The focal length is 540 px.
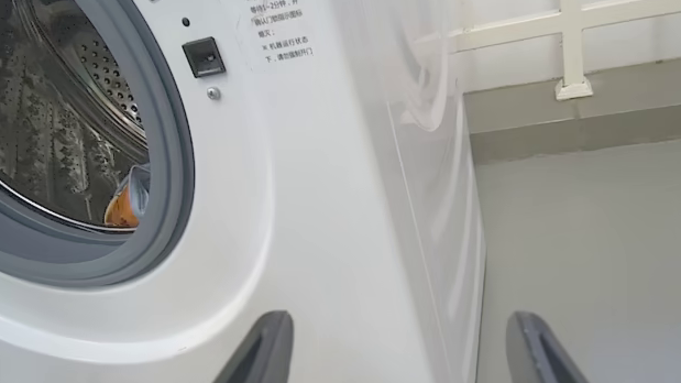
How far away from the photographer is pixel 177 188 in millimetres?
416

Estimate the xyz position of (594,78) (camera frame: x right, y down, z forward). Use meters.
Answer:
(0.547, -0.242, 1.144)

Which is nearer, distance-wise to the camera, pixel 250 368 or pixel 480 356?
pixel 250 368

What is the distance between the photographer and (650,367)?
0.59 m

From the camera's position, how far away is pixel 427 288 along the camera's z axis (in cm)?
43.8

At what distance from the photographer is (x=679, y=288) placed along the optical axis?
67.3 centimetres

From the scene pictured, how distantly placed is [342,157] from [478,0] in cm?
90.4

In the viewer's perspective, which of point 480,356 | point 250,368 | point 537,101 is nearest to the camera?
point 250,368

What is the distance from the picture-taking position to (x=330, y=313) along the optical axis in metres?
0.42

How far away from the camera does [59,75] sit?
0.70 metres

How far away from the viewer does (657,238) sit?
30.24 inches

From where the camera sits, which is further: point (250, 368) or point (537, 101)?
point (537, 101)

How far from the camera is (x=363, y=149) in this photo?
13.43 inches

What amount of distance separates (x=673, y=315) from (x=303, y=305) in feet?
1.65

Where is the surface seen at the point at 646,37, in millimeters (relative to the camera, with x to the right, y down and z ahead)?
(657, -330, 1136)

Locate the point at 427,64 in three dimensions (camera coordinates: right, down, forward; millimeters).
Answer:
(79, -114, 493)

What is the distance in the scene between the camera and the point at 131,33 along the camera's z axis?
356mm

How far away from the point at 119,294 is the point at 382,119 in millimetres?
303

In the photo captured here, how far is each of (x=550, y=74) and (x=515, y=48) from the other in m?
0.10

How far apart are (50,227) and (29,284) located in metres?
0.06

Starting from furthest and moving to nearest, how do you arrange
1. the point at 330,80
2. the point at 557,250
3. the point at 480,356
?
the point at 557,250
the point at 480,356
the point at 330,80

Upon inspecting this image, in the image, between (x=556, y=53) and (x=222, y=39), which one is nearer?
(x=222, y=39)

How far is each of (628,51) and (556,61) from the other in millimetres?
170
